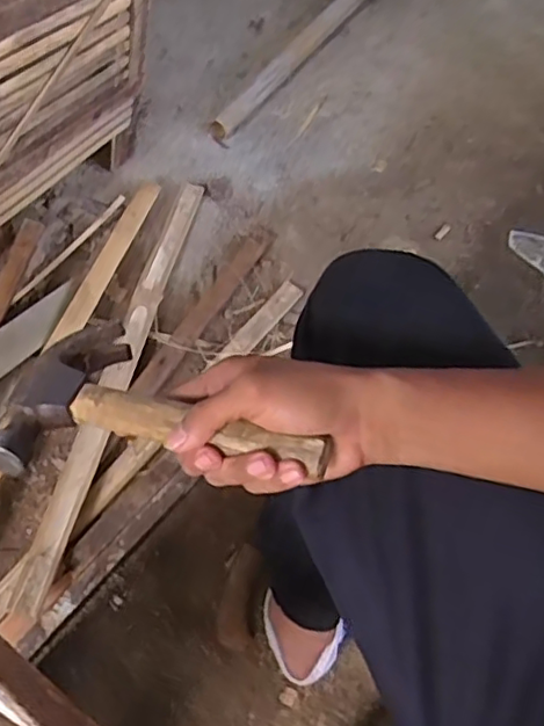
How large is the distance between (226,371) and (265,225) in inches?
26.50

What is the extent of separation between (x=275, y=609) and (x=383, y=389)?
404 millimetres

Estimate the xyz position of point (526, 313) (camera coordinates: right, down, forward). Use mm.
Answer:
(369, -75, 1084)

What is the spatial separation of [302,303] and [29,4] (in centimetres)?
53.3

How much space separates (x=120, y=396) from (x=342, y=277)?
18.6 centimetres

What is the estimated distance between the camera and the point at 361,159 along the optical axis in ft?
3.881

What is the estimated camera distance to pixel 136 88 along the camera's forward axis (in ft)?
3.109

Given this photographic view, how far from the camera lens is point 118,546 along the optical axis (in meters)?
0.817

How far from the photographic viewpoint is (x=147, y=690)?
2.520ft

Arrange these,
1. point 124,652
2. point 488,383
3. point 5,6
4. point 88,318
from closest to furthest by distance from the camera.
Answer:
point 488,383 → point 5,6 → point 124,652 → point 88,318

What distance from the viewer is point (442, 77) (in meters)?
1.275

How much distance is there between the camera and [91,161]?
1034 mm

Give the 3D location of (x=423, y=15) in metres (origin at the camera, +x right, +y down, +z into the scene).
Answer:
(0.278, -0.653, 1.323)

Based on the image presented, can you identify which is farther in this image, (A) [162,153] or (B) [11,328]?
(A) [162,153]

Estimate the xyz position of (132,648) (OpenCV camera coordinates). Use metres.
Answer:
(-0.162, 0.328, 0.782)

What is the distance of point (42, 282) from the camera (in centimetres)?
94.7

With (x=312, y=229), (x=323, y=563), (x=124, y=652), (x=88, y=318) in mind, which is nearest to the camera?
(x=323, y=563)

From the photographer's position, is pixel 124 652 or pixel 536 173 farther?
pixel 536 173

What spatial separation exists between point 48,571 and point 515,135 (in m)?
1.051

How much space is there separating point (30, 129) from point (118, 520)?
495mm

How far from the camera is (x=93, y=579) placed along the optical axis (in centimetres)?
79.7

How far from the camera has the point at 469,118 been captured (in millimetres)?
1265
